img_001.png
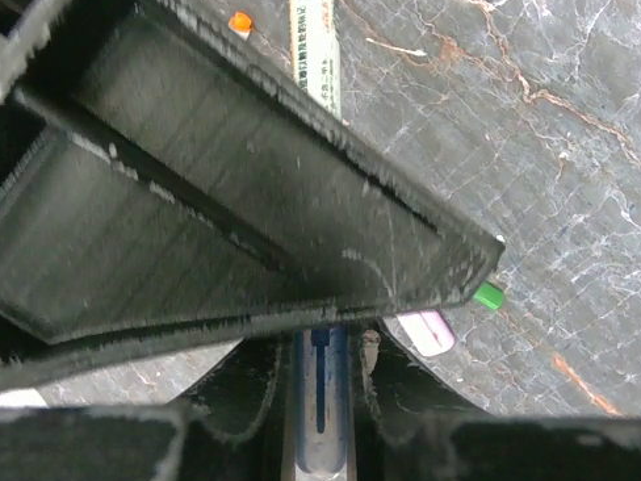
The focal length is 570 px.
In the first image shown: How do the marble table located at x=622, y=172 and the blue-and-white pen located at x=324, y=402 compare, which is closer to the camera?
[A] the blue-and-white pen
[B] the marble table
[A]
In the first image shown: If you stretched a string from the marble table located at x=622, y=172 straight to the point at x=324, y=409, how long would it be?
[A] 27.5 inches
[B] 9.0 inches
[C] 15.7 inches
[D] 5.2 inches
[B]
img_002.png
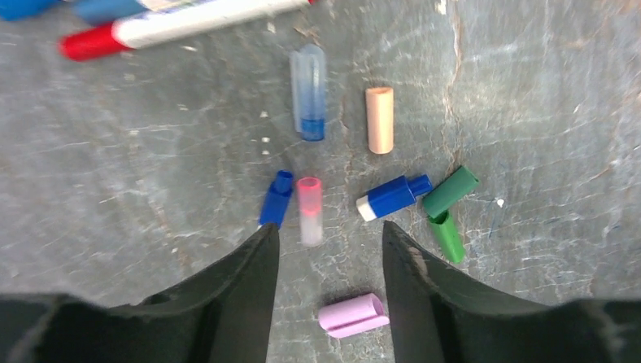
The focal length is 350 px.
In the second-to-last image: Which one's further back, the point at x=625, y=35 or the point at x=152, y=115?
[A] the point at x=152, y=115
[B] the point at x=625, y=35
[B]
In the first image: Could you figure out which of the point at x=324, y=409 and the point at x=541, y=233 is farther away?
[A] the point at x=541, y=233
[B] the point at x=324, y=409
[A]
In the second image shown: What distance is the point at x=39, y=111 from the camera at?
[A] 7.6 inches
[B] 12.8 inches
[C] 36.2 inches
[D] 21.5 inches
[A]
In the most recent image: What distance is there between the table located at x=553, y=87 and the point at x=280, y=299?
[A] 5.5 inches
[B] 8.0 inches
[B]
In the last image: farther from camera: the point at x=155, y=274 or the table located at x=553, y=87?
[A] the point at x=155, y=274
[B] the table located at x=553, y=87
[A]
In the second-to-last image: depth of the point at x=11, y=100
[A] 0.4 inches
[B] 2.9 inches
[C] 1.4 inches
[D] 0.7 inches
[B]
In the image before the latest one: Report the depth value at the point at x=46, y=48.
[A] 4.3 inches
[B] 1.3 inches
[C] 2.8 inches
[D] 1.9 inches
[C]
